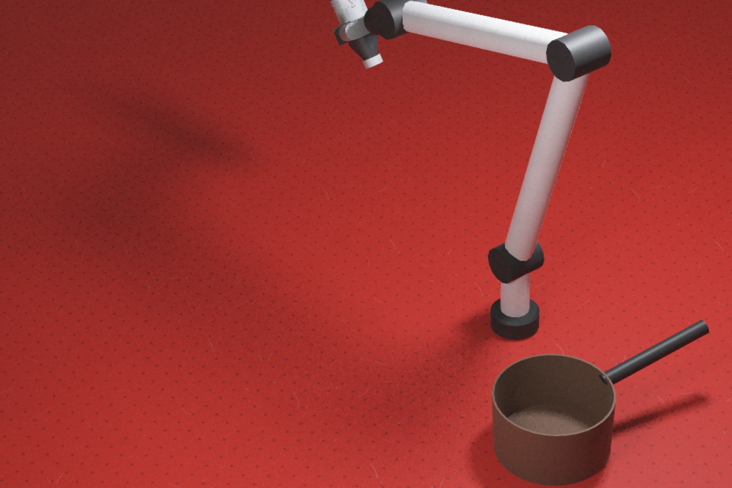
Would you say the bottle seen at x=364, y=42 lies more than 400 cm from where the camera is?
no
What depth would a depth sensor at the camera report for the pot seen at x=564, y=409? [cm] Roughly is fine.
232
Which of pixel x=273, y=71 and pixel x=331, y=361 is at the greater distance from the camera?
pixel x=273, y=71
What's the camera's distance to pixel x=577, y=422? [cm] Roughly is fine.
230
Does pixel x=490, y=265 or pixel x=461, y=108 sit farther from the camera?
pixel x=461, y=108
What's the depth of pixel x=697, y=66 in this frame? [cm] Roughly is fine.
310
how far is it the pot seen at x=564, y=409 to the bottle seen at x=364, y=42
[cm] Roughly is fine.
66
